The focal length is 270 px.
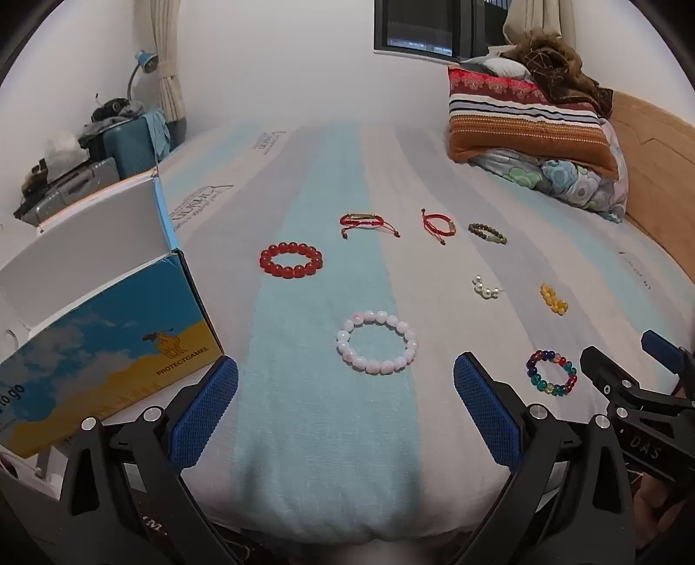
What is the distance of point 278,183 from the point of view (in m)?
0.58

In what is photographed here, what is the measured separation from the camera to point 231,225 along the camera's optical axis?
1.339 ft

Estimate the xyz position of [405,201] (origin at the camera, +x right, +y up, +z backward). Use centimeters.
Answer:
(12.0, 16.9, -50.5)

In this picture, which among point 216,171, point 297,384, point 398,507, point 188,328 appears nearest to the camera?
point 398,507

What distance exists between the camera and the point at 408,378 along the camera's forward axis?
0.21 metres

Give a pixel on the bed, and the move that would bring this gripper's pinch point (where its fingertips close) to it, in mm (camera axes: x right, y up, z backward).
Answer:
[303, 456], offset (-30, -88, -34)

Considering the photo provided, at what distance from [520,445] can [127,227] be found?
0.43m

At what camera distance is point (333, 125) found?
3.542ft

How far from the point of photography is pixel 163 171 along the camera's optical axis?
728 millimetres

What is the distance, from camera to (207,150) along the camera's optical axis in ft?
2.87

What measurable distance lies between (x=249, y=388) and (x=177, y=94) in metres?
1.41

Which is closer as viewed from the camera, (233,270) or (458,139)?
(233,270)

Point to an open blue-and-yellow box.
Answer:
[108,330]

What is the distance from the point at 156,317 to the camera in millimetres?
154

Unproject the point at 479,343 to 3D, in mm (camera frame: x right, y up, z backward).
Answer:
(135, -57, -241)

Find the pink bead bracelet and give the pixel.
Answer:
(376, 341)

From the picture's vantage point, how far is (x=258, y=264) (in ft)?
1.06

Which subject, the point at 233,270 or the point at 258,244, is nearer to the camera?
the point at 233,270

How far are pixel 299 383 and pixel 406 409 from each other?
0.296 feet

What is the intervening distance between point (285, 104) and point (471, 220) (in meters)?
1.07
